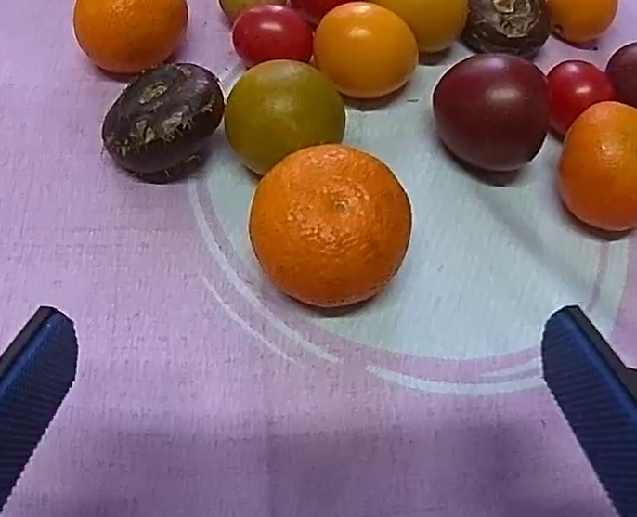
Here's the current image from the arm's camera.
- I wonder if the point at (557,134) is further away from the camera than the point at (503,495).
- Yes
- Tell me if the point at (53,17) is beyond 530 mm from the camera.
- No
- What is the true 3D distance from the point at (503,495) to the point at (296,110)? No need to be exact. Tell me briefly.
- Estimated: 126 mm.
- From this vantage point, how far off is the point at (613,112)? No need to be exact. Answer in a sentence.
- The camera is 167 mm from the point at (613,112).
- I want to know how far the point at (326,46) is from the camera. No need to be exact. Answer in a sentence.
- I'd estimate 189 mm.
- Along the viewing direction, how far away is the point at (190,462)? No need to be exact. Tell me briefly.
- Close to 143 mm.
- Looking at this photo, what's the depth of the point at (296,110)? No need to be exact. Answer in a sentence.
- The depth is 165 mm.
